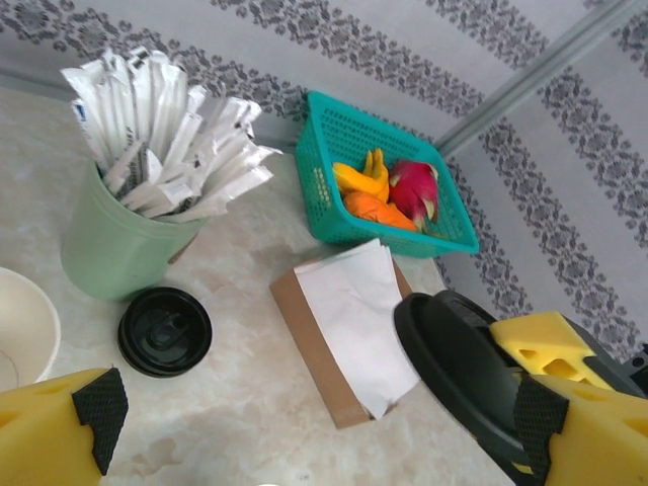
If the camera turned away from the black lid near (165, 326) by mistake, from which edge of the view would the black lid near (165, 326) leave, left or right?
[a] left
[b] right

[a]

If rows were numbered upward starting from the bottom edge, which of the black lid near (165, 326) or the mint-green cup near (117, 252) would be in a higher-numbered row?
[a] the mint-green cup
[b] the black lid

[a]

